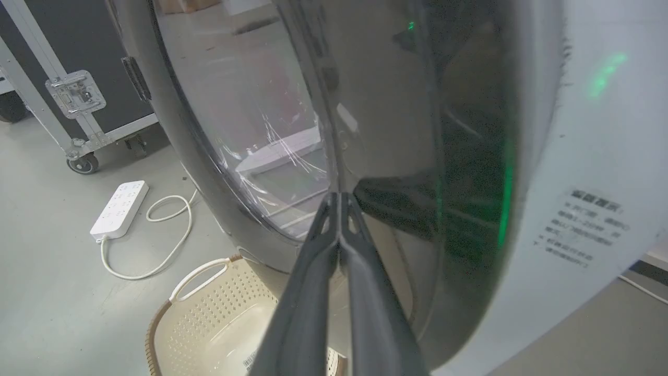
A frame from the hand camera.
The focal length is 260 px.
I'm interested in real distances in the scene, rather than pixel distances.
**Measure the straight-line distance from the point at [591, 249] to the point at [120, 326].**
0.810 metres

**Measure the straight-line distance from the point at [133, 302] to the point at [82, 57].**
0.768 metres

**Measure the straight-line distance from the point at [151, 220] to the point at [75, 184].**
0.477 metres

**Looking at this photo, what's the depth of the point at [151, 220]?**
0.806 metres

